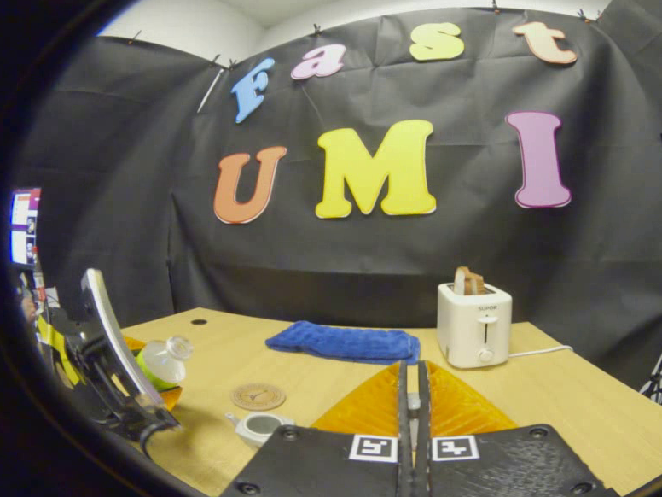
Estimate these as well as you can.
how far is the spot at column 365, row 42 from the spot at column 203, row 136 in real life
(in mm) 857 mm
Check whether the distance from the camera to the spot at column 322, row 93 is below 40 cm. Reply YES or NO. NO
